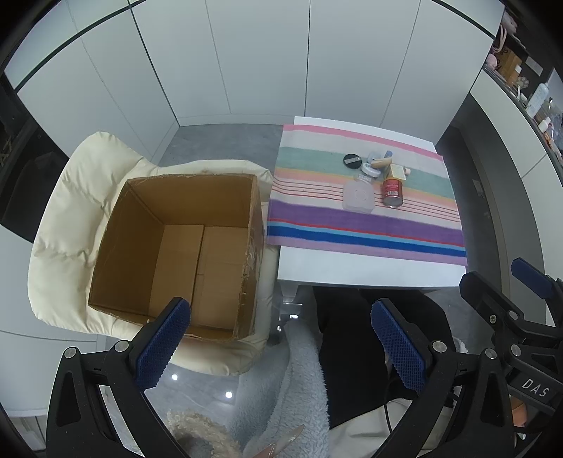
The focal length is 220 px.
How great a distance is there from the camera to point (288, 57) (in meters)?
0.81

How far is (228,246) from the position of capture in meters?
0.54

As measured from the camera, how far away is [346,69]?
80.4 centimetres

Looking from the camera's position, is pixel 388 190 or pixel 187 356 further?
pixel 388 190

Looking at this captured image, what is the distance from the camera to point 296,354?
366 mm

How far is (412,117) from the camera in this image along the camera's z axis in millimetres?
949

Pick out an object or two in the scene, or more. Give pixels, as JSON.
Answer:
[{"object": "cream padded chair", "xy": [67, 226]}]

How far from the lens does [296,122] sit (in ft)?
2.14

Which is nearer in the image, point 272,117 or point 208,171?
point 208,171

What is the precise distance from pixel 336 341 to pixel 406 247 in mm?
303

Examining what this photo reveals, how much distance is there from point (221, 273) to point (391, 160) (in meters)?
0.54

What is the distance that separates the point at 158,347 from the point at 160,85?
150.2cm

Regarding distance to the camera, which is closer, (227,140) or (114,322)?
(114,322)

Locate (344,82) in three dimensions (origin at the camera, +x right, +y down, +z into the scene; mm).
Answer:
(339, -810, 881)

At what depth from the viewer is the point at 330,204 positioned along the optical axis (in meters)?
0.54

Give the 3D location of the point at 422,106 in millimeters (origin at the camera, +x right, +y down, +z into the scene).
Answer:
(803, -737, 854)

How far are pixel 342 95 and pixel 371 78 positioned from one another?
0.657 feet

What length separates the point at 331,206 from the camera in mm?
533
